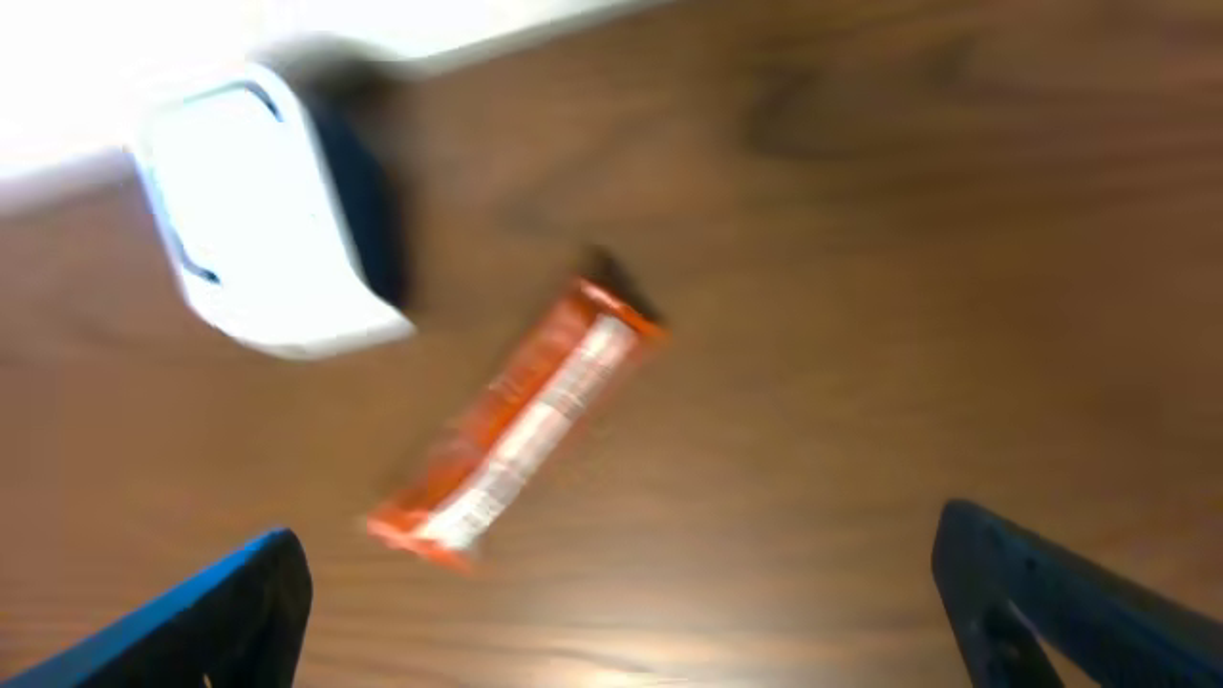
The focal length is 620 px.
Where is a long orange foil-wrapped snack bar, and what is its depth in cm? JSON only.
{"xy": [516, 430], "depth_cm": 33.0}
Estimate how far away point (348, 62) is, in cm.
35.6
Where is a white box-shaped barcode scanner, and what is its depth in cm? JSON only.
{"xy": [268, 211], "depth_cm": 28.8}
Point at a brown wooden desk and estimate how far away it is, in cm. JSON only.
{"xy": [862, 287], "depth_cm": 30.1}
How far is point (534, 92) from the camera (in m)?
0.349
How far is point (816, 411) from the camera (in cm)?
29.9
